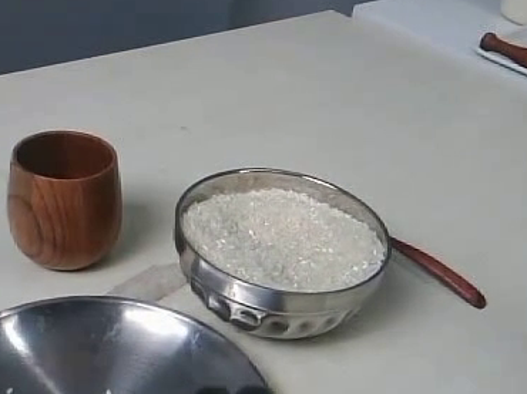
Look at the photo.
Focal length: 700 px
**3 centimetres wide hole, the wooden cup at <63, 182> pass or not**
No.

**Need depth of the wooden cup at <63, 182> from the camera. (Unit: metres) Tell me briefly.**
Looking through the camera, the wooden cup at <63, 182> is about 0.428 metres away.

